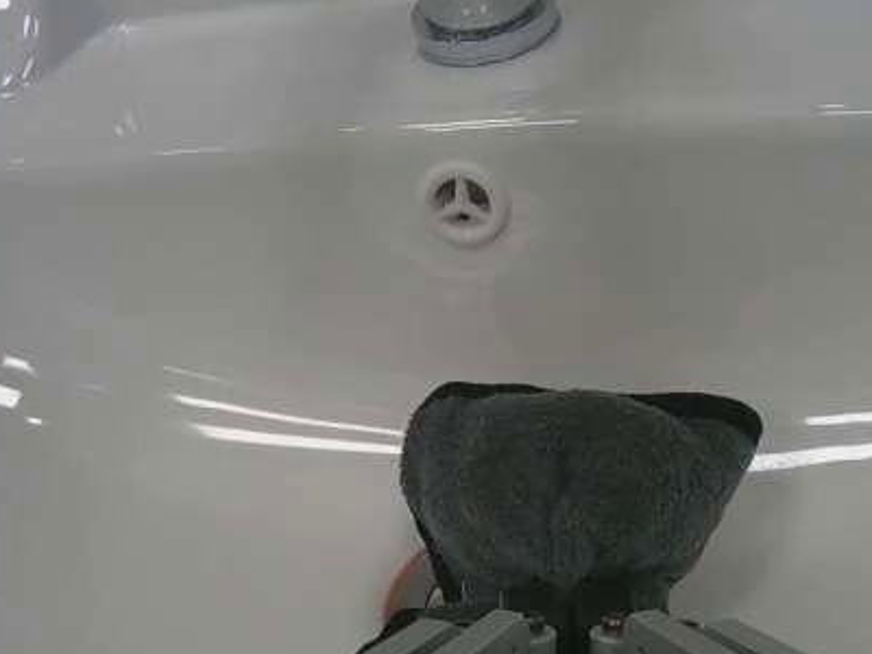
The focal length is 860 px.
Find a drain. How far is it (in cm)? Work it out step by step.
Position in the image: (465, 203)
Edges: (431, 172), (495, 237)
Size in pixels = sqrt((495 - 431)^2 + (237 - 172)^2) = 91 px
Real size: about 2.8 cm
Distance = focal length * real size / size in pixels = 860 * 2.8 / 91 = 26.5 cm
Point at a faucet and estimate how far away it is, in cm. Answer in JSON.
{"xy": [482, 11], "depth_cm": 25.9}
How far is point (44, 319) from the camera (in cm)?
28.9
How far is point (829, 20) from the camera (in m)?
0.26
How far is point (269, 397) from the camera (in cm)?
31.3
